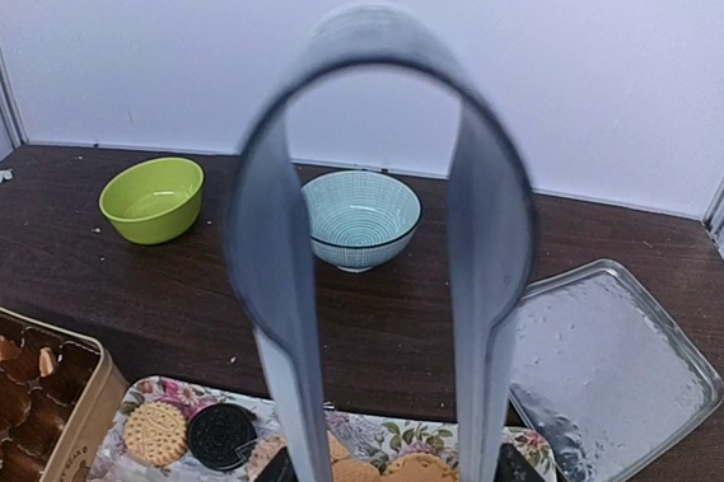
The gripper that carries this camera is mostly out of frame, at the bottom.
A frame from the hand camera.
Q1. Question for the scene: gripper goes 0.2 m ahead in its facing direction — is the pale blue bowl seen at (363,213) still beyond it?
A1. Yes.

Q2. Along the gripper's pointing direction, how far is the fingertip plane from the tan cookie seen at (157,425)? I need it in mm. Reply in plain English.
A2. Only counting the approach direction, the tan cookie seen at (157,425) is forward of the fingertip plane by 108 mm.

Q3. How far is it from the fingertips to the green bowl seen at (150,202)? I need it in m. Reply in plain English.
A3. The separation between the fingertips and the green bowl seen at (150,202) measures 0.438 m.

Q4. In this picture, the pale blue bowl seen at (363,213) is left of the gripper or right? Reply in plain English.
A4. With respect to the fingers, the pale blue bowl seen at (363,213) is located on the left.

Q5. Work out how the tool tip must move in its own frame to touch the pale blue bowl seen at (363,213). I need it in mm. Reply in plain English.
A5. The TCP reaches the pale blue bowl seen at (363,213) after a tool-frame translation of 29 mm left, 58 mm down and 322 mm forward.

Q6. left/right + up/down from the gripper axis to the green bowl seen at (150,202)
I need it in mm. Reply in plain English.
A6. To center the green bowl seen at (150,202) on the tool axis, the gripper moves 268 mm left and 51 mm down.

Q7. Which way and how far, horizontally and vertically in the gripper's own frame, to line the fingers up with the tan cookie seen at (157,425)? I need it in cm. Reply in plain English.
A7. In the gripper frame, pointing the fingers straight at the tan cookie seen at (157,425) calls for a shift of 15.9 cm left and 12.7 cm down.

